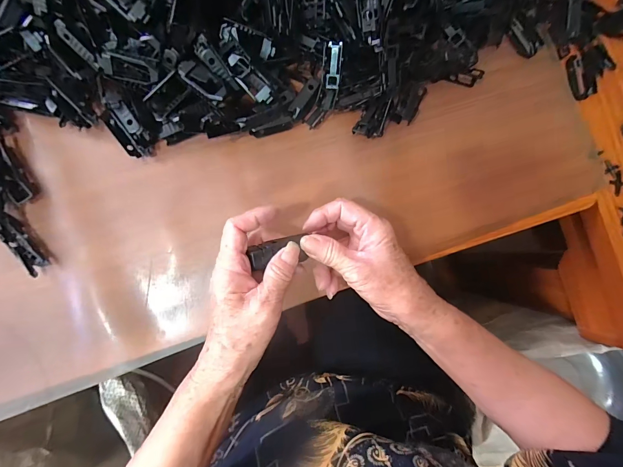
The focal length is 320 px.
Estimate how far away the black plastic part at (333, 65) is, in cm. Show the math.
Edge pixels: (335, 42), (332, 89)
Actual size ≈ 4.8 cm
Size in the image = √((335 - 332)² + (89 - 42)²) = 47 px
Distance from the camera = focal length × actual size / size in the image = 320 × 4.8 / 47 = 32.7 cm
